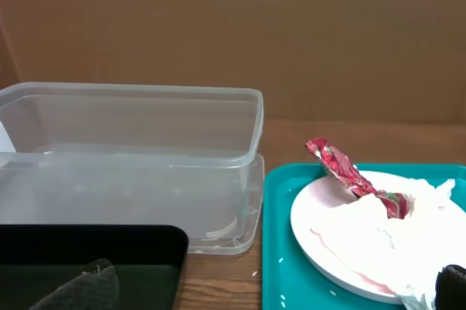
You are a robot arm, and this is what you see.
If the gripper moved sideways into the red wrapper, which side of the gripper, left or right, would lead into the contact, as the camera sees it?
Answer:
Right
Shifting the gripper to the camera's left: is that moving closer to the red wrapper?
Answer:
No
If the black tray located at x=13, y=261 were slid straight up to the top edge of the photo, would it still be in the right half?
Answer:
No
